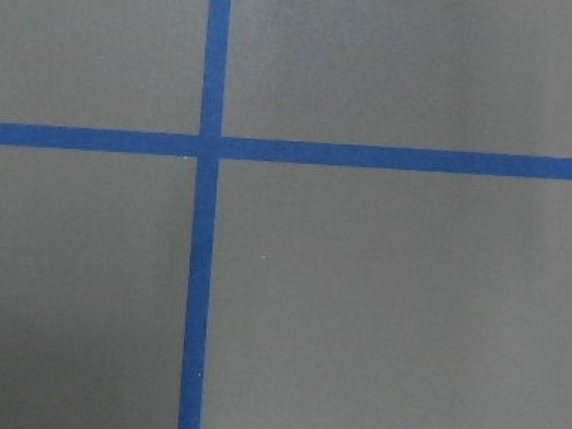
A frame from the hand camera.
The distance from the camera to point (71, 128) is 31.9cm.
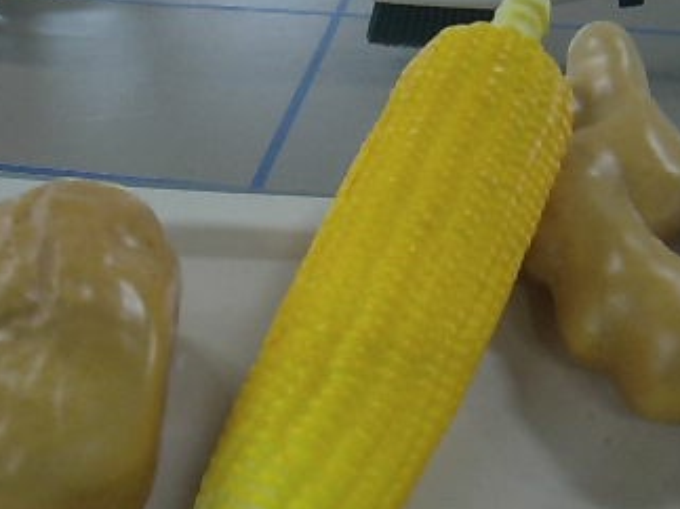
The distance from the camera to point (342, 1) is 114.4cm.
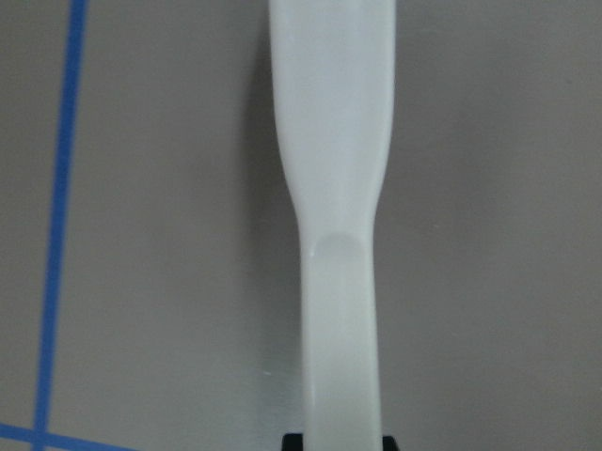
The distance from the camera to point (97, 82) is 26.1cm.
